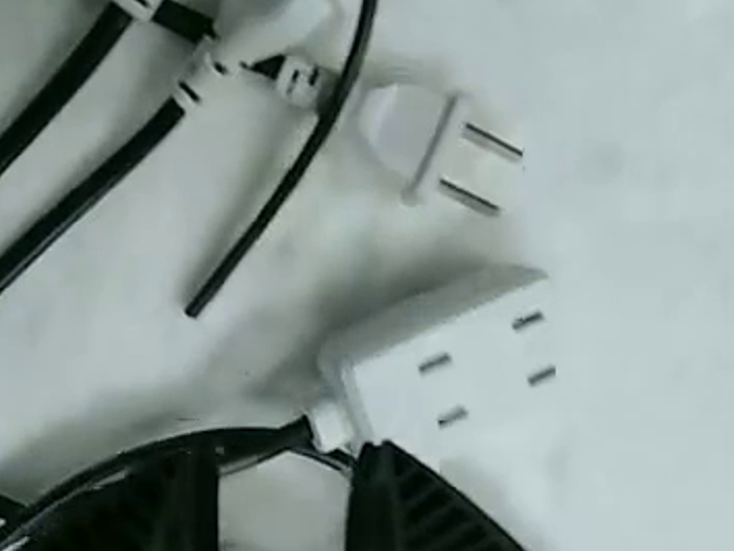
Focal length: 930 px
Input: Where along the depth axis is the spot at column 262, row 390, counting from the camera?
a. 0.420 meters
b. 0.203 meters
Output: b.
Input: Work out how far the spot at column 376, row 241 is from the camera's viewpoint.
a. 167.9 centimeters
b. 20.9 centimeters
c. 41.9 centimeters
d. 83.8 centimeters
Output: b.
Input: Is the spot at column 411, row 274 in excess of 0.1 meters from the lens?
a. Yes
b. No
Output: a.
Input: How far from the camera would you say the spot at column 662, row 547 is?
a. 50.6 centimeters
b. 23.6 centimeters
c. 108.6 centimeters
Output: b.
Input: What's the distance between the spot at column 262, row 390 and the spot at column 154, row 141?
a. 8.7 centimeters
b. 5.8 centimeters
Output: b.
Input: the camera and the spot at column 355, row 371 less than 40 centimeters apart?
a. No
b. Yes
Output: b.
